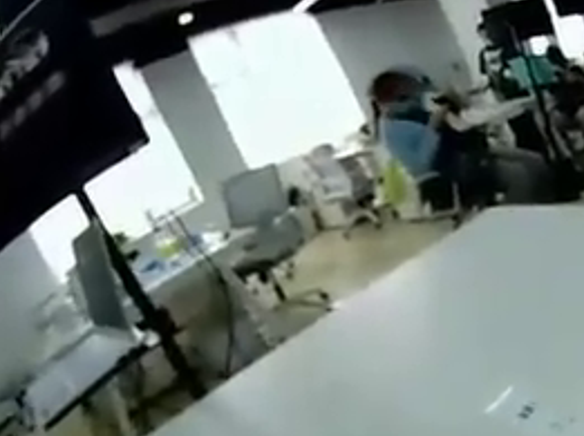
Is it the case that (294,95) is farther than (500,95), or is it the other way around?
(294,95)

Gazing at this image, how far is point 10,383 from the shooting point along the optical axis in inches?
145.89

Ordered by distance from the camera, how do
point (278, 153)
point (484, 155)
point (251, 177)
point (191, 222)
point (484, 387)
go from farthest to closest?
1. point (278, 153)
2. point (191, 222)
3. point (251, 177)
4. point (484, 155)
5. point (484, 387)

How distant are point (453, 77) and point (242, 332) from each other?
4967 millimetres

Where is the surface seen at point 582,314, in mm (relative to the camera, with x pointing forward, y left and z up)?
(514, -370, -99)

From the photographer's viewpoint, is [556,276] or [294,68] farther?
[294,68]

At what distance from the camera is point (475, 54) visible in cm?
577.2

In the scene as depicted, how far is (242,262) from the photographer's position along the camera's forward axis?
9.290ft

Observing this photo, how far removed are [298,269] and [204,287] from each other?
4.854 feet

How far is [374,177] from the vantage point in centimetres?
464.1

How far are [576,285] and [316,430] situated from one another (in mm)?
420

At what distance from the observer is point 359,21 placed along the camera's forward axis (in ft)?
18.806

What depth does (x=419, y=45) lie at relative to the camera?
5975 mm

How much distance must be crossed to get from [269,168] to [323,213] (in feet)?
6.467

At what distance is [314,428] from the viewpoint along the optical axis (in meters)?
0.530

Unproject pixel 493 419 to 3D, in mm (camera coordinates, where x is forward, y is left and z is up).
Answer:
(409, -203, -190)

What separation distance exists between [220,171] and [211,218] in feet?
1.716

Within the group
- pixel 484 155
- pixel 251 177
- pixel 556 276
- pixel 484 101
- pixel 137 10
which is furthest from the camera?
pixel 484 101

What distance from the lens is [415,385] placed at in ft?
1.736

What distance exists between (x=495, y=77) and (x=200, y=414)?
13.753ft

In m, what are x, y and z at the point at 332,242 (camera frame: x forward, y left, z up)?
(4.545, -0.384, -0.234)

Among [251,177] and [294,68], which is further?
[294,68]

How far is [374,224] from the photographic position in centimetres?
453.5
